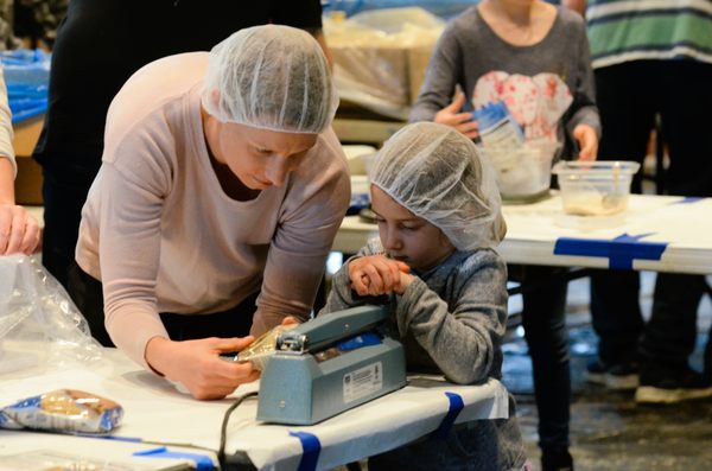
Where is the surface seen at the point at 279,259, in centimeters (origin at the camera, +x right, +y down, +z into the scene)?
(-13, 4, 308)

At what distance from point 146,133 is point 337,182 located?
379 mm

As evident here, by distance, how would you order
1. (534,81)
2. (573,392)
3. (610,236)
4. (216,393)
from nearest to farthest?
1. (216,393)
2. (610,236)
3. (534,81)
4. (573,392)

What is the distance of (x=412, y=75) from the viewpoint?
21.2 ft

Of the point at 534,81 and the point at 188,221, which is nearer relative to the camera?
the point at 188,221

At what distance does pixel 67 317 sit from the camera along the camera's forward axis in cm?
311

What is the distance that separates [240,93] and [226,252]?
17.4 inches

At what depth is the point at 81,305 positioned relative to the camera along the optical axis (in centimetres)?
342

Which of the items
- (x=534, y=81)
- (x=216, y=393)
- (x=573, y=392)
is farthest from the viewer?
(x=573, y=392)

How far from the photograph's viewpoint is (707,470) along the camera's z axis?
16.6ft

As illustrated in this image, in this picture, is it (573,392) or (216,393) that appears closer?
(216,393)

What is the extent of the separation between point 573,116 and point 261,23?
4.53ft

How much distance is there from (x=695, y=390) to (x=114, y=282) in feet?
11.4

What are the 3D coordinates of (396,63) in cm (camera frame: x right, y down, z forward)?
(15, -63, 646)

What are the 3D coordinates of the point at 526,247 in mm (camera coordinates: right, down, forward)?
(373, 26, 3873)

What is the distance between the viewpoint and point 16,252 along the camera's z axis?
303 centimetres

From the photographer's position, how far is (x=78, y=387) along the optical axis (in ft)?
9.15

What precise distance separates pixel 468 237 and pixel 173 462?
2.78 feet

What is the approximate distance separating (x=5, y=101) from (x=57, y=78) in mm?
385

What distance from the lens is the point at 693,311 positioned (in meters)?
5.90

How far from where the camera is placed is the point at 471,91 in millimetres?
4758

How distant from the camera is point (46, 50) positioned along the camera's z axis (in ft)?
19.9

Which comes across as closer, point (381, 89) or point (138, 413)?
point (138, 413)
